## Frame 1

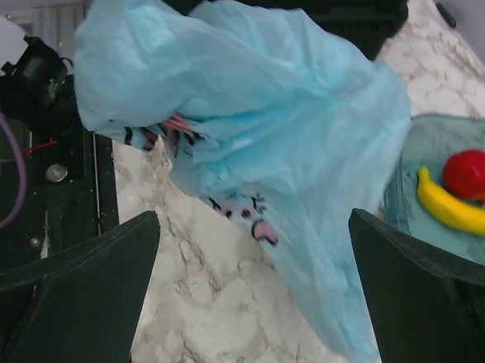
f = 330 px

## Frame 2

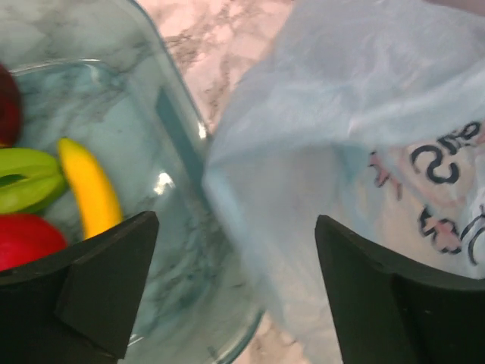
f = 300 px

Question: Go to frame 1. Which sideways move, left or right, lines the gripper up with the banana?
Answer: right

